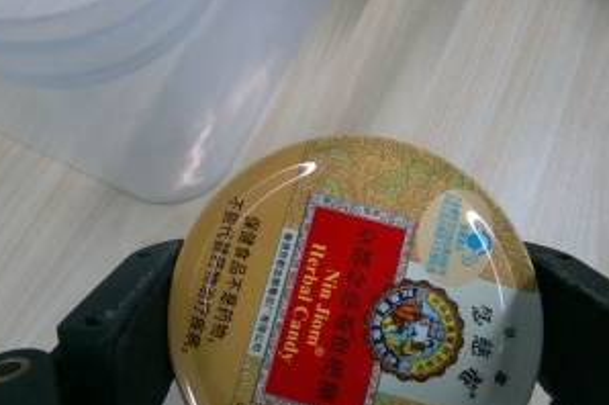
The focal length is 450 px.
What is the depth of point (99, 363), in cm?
6.4
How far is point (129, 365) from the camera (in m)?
0.07
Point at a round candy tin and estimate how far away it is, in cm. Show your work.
Location: (356, 307)
Edges: (170, 309), (540, 309)
Apparent span = 540 - 170 = 370 px
True span ~ 6.5 cm
Distance from the camera = focal length * true span / apparent span = 450 * 6.5 / 370 = 7.9 cm
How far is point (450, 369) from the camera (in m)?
0.07
